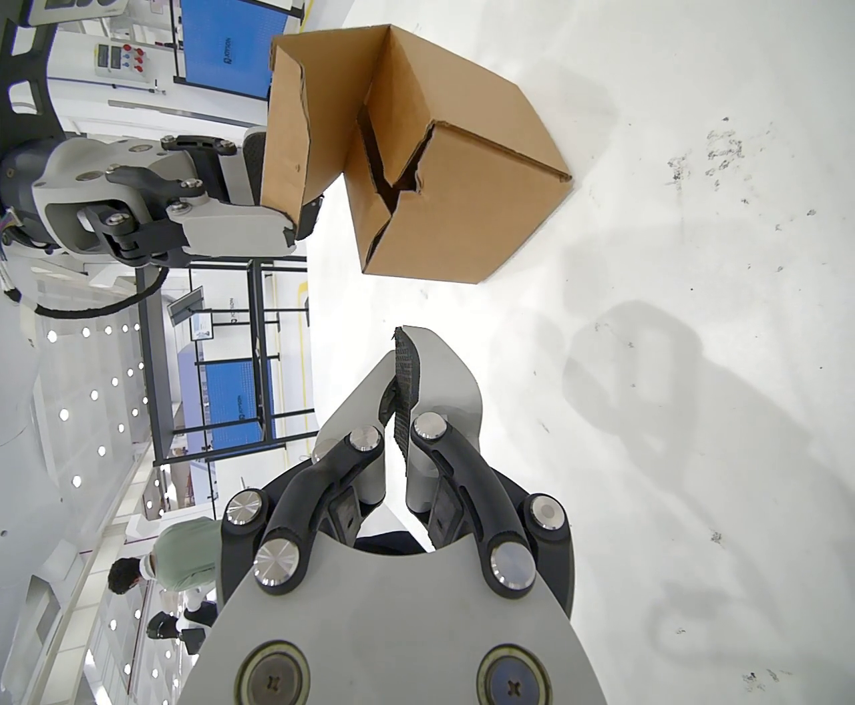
**Question:** Can you tell how far the brown corrugated cardboard carton at pixel [452, 167] is from the camera, in inches?
**Answer:** 4.9 in

**Question:** Width of the brown corrugated cardboard carton at pixel [452, 167] please. I need it in inches.
**Answer:** 5.2 in

